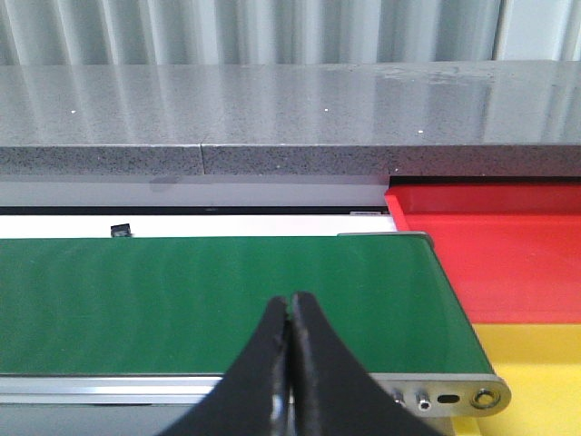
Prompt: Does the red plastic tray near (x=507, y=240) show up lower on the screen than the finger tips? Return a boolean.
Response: False.

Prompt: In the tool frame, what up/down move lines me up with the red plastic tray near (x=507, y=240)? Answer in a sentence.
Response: The up/down offset of the red plastic tray near (x=507, y=240) from the tool axis, in the end effector's frame, is 13.4 centimetres down.

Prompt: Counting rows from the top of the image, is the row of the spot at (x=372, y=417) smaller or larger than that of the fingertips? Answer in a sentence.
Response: The row number is larger for the spot at (x=372, y=417).

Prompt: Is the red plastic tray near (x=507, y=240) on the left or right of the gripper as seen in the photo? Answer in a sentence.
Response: The lateral correction needed for the red plastic tray near (x=507, y=240) is to the right.

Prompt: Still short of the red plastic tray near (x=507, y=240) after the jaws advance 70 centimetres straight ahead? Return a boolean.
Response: false

